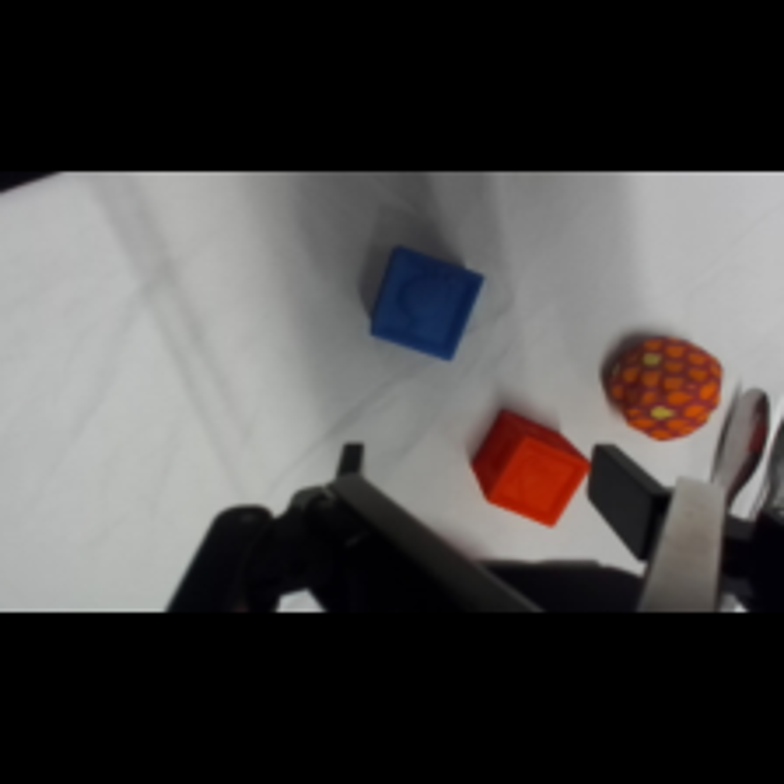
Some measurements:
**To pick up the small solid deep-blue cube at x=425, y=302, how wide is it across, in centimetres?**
5.4 cm wide.

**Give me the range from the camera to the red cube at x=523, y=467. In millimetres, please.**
Its depth is about 294 mm.

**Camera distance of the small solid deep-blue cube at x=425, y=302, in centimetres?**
It's about 26.0 cm away.

